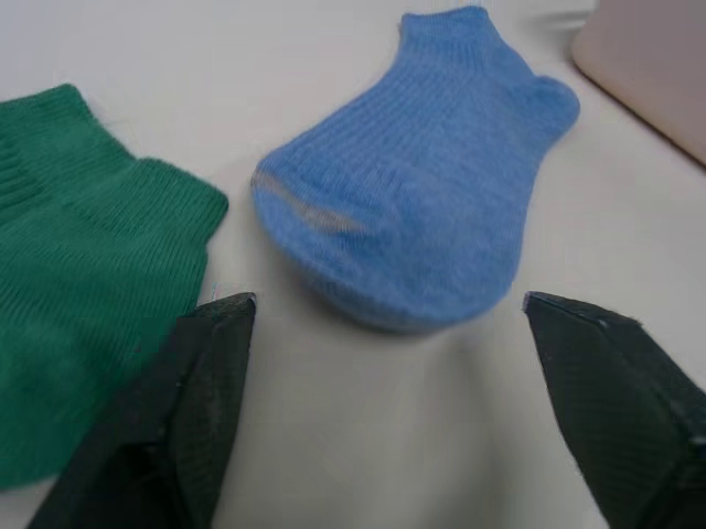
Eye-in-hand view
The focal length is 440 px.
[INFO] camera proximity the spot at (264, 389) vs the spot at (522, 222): The spot at (264, 389).
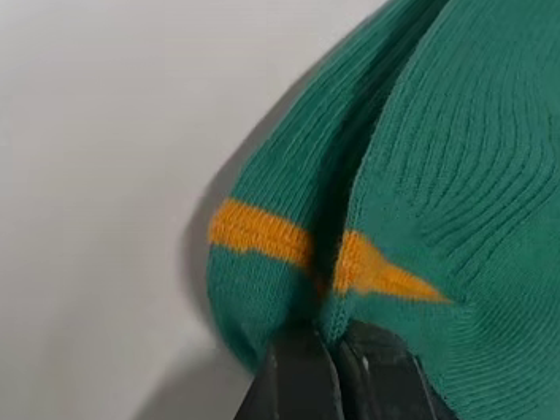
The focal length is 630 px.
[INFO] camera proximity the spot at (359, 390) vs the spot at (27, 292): The spot at (359, 390).
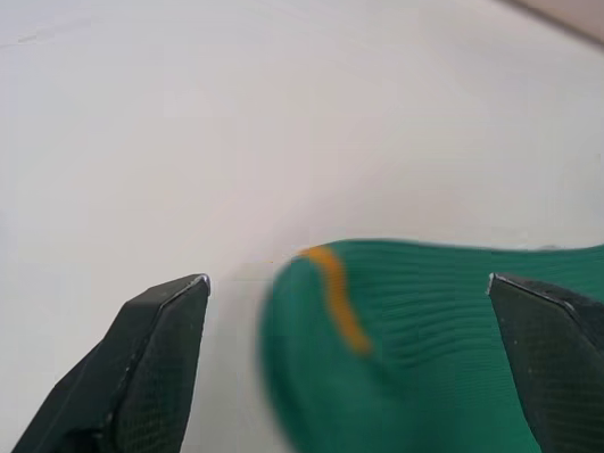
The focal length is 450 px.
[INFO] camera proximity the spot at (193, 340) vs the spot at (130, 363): The spot at (130, 363).
